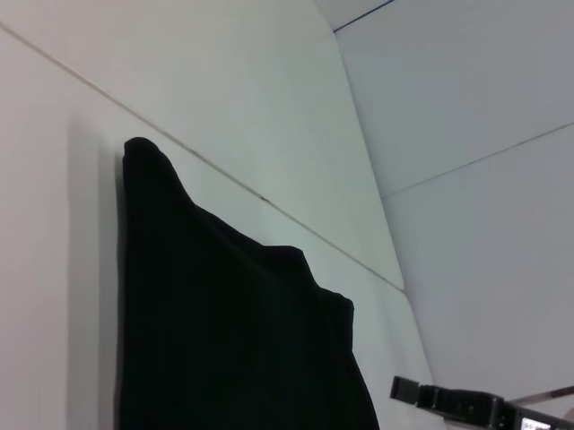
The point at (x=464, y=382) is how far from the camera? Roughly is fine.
I'd estimate 84 cm.
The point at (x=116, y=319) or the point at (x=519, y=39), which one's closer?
The point at (x=116, y=319) is closer to the camera.
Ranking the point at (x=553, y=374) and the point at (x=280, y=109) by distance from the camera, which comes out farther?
It would be the point at (x=553, y=374).
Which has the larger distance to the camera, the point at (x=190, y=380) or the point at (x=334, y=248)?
The point at (x=334, y=248) lies farther out.
